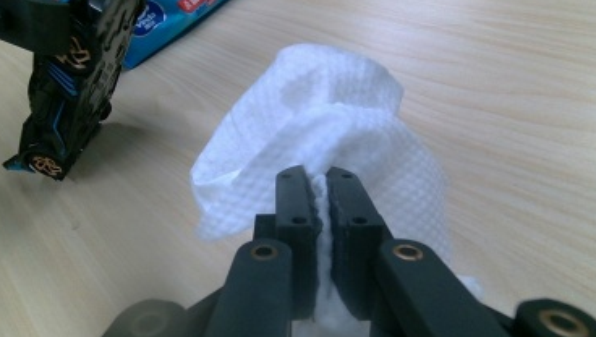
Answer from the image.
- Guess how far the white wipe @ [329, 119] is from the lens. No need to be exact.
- 0.12 meters
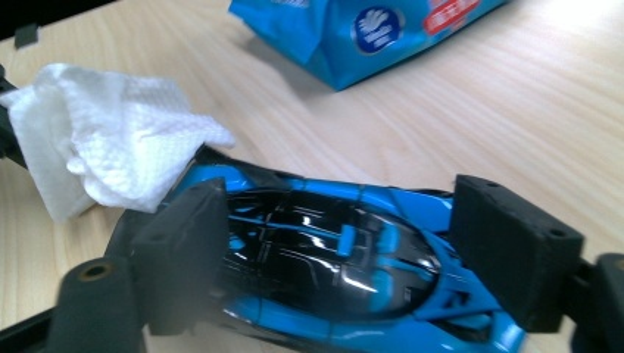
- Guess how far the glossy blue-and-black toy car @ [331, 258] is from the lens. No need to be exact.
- 0.10 meters
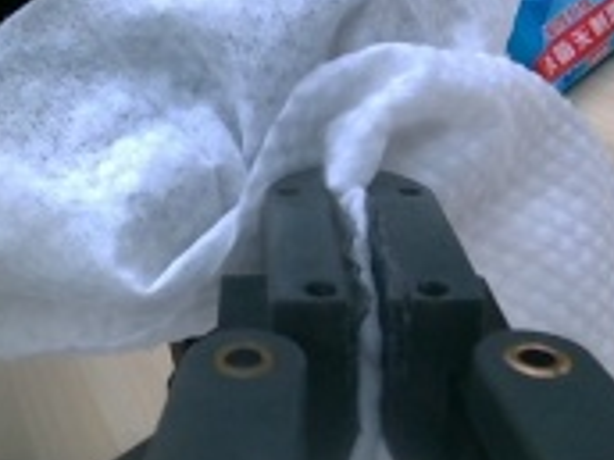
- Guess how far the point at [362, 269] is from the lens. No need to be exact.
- 0.10 meters
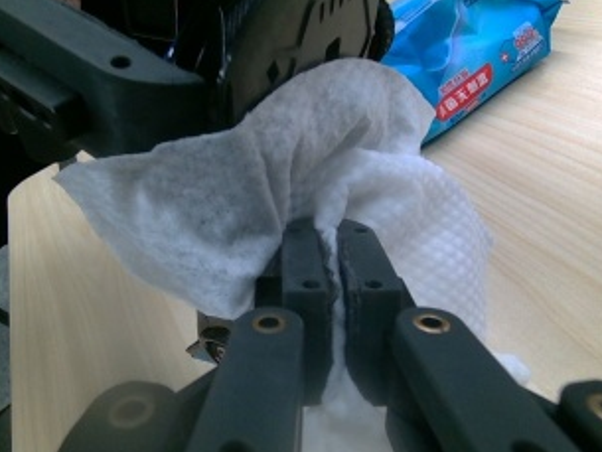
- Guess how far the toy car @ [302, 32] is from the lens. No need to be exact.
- 0.11 meters
